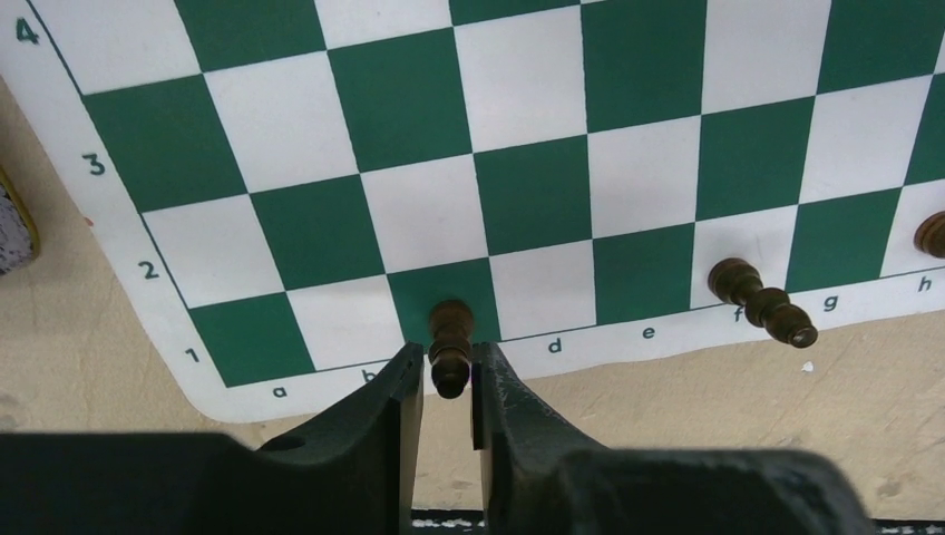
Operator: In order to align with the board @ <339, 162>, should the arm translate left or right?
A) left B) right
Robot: A)
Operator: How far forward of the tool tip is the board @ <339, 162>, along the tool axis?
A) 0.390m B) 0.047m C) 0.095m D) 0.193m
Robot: B)
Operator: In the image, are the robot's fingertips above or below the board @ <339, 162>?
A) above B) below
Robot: B)
